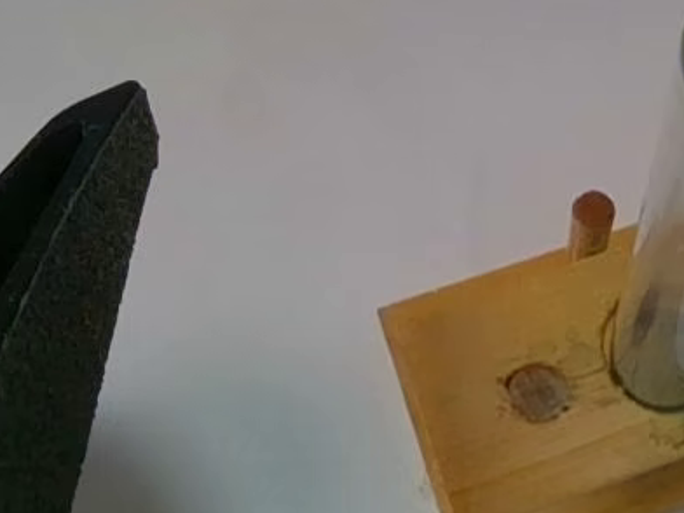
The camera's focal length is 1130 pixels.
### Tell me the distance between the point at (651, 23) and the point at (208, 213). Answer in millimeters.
That's roughly 131 mm.

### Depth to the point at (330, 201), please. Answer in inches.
Its depth is about 11.6 in.

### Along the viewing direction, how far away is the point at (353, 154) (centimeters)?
The camera is 30.0 cm from the point at (353, 154).

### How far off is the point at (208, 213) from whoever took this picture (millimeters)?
300 mm, roughly.

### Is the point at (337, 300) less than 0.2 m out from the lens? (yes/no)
no

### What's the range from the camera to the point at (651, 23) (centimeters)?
Somewhere near 30.1 cm.

